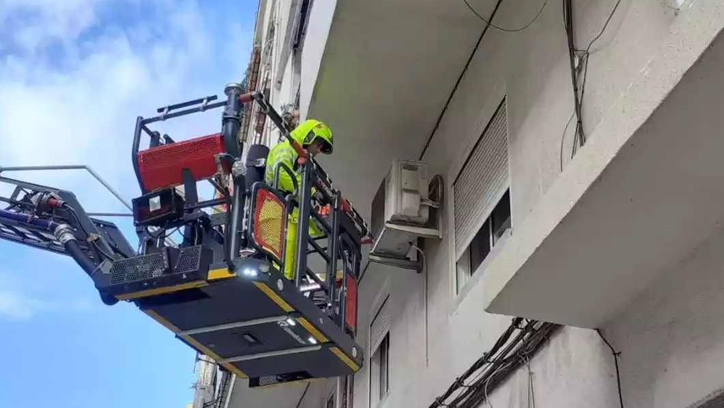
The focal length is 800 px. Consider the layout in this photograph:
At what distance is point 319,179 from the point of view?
21.9ft

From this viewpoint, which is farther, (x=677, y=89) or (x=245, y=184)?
(x=245, y=184)

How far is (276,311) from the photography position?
5615 mm

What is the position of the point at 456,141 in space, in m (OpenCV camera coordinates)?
(0.84, -0.55, 7.02)

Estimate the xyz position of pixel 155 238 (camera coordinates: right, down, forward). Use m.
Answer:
(-1.55, 0.26, 6.02)

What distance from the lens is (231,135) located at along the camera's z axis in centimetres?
578

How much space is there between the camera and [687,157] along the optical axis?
9.15 ft

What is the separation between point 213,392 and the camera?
21.4 metres

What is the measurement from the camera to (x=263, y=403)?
14219mm

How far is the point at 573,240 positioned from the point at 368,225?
5.90m

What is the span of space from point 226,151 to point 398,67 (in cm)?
187

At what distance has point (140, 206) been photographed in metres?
5.95

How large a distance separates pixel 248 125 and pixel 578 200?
16.2 m

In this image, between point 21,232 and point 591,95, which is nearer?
point 591,95

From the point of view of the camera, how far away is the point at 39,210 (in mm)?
10201

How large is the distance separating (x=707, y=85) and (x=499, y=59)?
12.4 feet

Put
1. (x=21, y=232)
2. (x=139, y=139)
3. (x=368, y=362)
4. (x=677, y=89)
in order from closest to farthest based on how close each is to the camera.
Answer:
(x=677, y=89) < (x=139, y=139) < (x=368, y=362) < (x=21, y=232)

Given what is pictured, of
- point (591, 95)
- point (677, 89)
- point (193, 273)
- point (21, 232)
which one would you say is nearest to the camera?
point (677, 89)

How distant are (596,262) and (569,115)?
151 centimetres

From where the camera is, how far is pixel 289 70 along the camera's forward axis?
1258cm

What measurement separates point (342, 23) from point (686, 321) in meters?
3.95

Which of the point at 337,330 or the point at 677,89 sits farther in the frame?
the point at 337,330

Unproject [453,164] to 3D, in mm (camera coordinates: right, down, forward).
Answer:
(811, -351, 7067)
